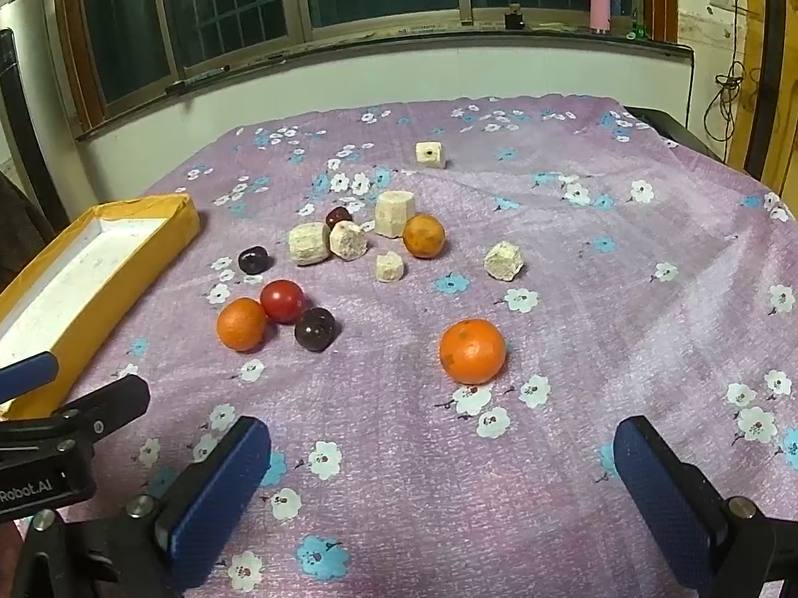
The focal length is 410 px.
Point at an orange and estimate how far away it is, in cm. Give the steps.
Location: (473, 353)
Opposite edges: (457, 322), (487, 381)
Apparent size = sqrt((487 - 457)^2 + (381 - 322)^2) = 66 px
True size: about 3.3 cm
Depth = focal length * true size / apparent size = 410 * 3.3 / 66 = 20.5 cm
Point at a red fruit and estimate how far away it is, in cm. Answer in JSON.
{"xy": [281, 300], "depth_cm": 24.7}
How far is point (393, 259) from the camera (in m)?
0.282
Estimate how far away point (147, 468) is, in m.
0.173
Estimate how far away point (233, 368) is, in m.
0.231
